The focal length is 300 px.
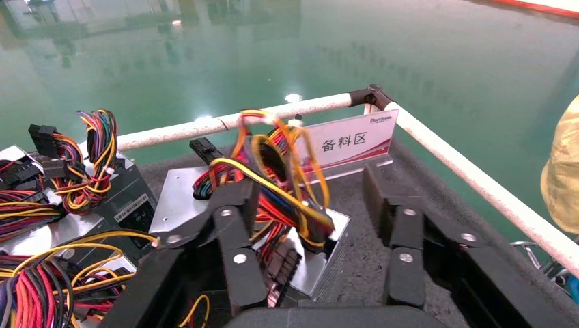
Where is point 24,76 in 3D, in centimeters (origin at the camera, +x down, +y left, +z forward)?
(-72.6, 213.1, 236.0)

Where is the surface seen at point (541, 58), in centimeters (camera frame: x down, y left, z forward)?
(-102.2, -235.4, 277.6)

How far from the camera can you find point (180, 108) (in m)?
2.110

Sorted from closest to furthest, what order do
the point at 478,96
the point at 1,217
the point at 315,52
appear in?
1. the point at 1,217
2. the point at 478,96
3. the point at 315,52

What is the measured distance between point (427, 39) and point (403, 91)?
4.079ft

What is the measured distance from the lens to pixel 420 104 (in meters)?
2.157

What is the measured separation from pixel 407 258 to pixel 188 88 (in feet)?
8.078

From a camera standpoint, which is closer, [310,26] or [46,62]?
[46,62]

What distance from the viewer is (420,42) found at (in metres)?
3.042

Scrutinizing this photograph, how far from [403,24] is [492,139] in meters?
2.174

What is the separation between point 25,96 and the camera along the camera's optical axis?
6.959 ft

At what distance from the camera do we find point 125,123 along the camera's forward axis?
1954 mm

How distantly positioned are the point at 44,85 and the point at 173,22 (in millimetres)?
1603

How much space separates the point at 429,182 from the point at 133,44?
3.234 m

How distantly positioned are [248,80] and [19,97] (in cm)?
164.6

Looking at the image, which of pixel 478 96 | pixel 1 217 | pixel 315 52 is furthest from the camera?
pixel 315 52

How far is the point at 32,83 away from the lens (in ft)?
7.462

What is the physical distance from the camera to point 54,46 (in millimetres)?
2811

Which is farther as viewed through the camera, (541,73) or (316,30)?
(316,30)

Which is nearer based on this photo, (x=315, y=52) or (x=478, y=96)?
(x=478, y=96)

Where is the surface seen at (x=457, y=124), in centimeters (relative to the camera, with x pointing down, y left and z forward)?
(-28.1, -110.4, 196.7)

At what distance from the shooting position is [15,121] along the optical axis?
1889 mm

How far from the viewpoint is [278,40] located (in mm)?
3040
